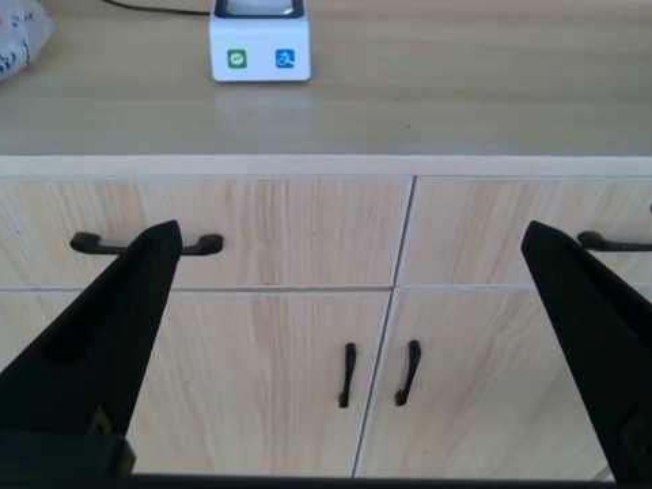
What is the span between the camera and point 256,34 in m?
0.404

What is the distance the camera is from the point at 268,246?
1.291 feet

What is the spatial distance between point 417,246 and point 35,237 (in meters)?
0.334

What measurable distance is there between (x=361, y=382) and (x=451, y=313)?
0.156 m

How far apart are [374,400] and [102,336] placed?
542 mm

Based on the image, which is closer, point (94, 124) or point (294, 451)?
point (94, 124)

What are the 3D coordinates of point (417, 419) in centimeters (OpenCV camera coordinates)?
(12.9, 24.6, 62.1)

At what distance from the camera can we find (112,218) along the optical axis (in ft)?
1.212

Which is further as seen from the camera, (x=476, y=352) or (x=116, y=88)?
(x=476, y=352)

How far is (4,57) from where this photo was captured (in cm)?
41.0

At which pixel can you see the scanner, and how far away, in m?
(260, 41), 0.407 m

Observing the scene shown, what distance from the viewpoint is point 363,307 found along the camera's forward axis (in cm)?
45.3

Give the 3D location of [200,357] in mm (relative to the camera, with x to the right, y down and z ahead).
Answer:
(-143, 130, 505)

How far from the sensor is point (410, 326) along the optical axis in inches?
18.80

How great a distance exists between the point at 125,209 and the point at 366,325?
26.0 cm

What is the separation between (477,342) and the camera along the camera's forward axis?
1.650 feet

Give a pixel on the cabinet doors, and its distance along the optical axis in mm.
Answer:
[296, 353], 503 mm

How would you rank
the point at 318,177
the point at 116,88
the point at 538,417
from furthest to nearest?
1. the point at 538,417
2. the point at 116,88
3. the point at 318,177

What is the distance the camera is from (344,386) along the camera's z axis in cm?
52.8
